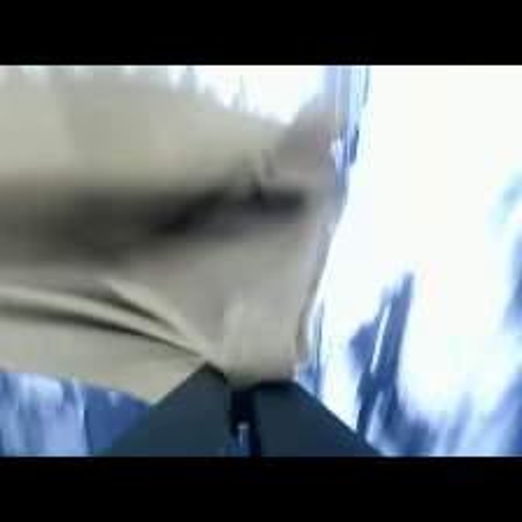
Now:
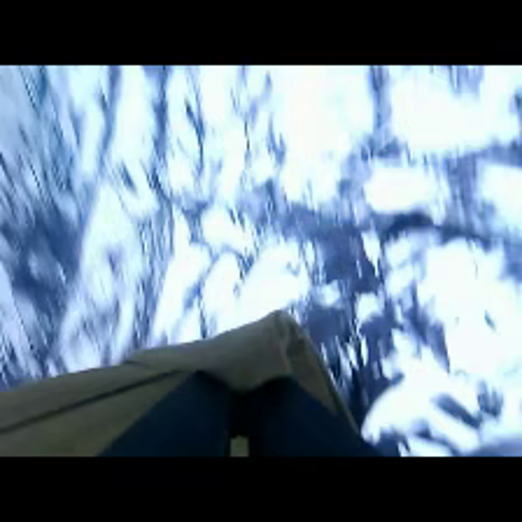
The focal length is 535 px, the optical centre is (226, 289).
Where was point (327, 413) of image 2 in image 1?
on the gripper
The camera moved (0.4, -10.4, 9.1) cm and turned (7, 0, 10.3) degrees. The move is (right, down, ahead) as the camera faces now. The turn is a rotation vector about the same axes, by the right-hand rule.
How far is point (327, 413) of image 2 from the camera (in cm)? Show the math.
Same point in image 1: it moves with the camera, so can't triangulate
Depth: about 11.5 cm
